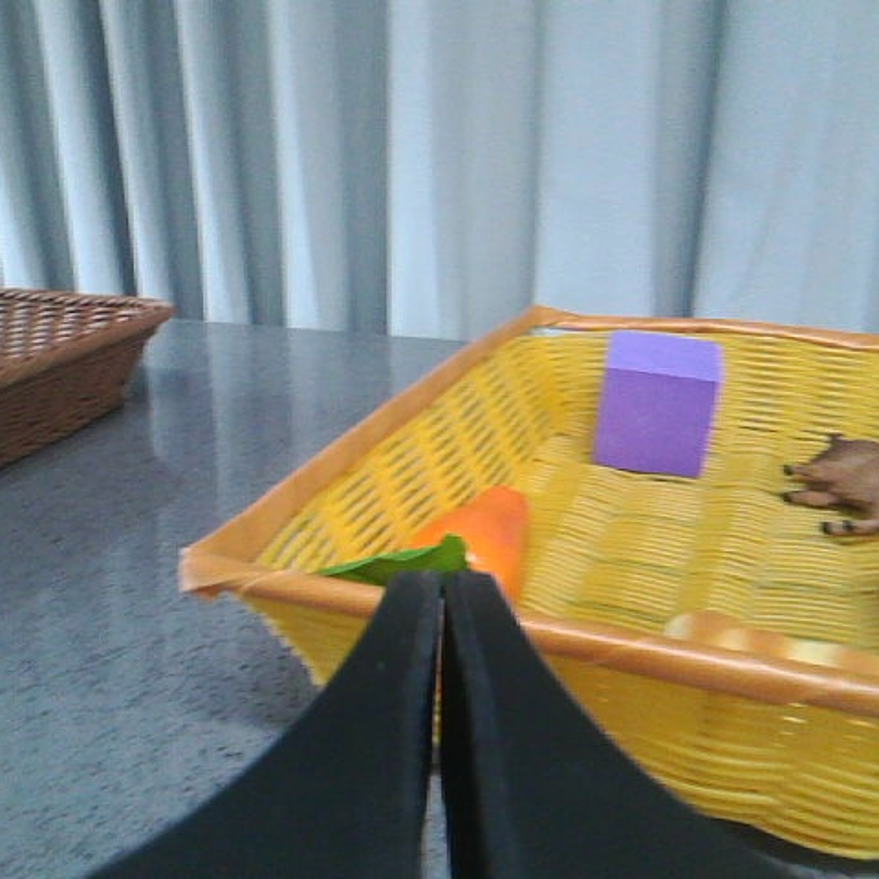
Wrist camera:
**need width of the purple block
Options: 2.3 in | 1.0 in | 10.8 in | 5.0 in**
2.3 in

**Which of the brown wicker basket near x=41, y=358 and the yellow basket near x=856, y=759 is the camera farther from?
Options: the yellow basket | the brown wicker basket**
the brown wicker basket

